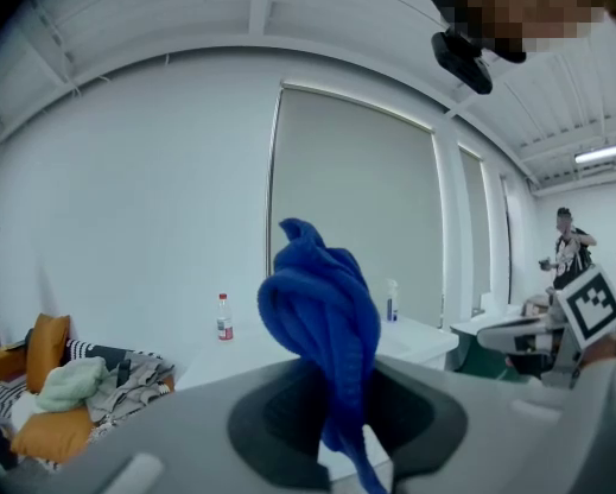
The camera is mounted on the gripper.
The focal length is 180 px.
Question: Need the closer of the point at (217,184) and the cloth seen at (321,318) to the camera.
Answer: the cloth seen at (321,318)

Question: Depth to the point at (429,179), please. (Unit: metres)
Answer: approx. 1.405 m

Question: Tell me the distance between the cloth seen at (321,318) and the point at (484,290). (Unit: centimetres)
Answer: approx. 256.7 cm

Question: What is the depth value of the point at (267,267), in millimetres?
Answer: approx. 1078 mm

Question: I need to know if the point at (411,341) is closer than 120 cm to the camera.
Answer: yes

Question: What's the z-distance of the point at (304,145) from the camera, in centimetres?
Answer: approx. 120.6 cm

